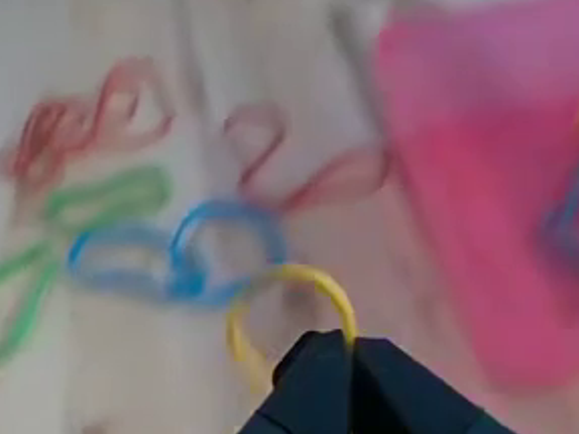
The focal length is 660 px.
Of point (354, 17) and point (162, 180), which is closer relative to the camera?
point (162, 180)

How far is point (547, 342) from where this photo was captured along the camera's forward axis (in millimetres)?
282

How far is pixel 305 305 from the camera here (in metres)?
0.310

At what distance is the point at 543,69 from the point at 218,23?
22.0cm

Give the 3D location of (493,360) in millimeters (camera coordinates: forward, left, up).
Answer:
(282, -89, -62)

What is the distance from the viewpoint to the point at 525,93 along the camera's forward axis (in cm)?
38.0

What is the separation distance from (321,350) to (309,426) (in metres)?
0.026

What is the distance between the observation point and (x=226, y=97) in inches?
16.17

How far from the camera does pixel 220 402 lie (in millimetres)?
284

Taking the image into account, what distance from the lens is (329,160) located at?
1.205 feet

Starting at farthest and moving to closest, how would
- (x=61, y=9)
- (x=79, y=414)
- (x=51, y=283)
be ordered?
(x=61, y=9)
(x=51, y=283)
(x=79, y=414)

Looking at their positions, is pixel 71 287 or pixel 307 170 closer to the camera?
pixel 71 287

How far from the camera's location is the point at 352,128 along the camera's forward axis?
0.382 metres

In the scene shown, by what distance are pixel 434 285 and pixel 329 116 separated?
0.131m

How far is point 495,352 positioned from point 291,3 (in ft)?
0.959

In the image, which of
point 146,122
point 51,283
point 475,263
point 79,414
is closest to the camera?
point 79,414

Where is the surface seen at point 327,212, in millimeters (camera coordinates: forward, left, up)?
(344, -20, 2)

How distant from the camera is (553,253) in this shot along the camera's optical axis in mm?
311

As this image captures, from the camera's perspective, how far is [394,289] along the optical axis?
0.310 m

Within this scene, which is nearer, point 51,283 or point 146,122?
point 51,283

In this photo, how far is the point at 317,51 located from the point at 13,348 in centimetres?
25.6

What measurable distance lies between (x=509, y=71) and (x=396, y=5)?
118 millimetres

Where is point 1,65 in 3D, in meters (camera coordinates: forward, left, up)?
(0.460, 0.201, 0.105)
